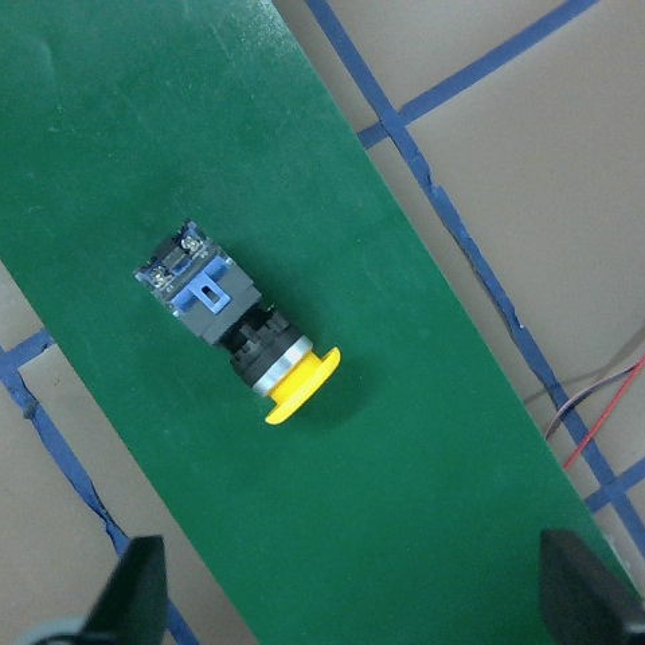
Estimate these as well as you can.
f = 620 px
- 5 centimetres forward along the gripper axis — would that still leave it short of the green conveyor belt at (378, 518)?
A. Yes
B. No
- A.
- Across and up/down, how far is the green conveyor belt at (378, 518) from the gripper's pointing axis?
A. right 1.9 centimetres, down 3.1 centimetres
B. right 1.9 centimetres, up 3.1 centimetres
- A.
